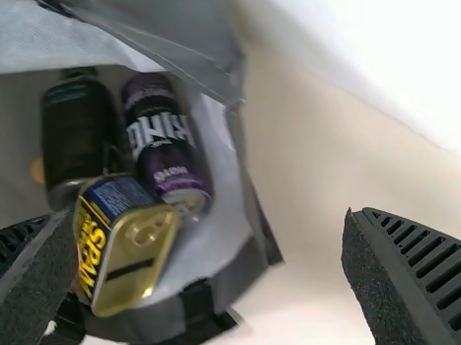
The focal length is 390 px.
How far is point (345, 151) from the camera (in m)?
0.374
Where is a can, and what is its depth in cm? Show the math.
Location: (125, 230)
Endpoints: (94, 314), (138, 182)
Apparent size = √((138 − 94)² + (314 − 182)²) = 139 px
True size ≈ 10.1 cm
Distance from the camera = focal length × true size / apparent size = 390 × 10.1 / 139 = 28.3 cm
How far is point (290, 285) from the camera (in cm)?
31.1
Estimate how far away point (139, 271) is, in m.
0.293
